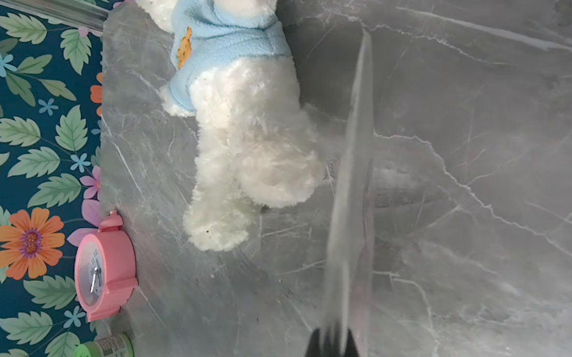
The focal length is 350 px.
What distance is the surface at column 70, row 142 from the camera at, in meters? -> Approximately 0.678 meters.
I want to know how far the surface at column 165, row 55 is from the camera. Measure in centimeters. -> Approximately 52.2 centimeters.
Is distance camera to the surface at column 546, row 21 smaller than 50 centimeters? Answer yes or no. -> Yes.
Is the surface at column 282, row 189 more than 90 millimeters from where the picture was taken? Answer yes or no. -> Yes.
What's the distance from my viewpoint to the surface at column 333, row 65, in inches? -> Approximately 12.8 inches.
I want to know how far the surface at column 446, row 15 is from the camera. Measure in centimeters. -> Approximately 25.4 centimeters.
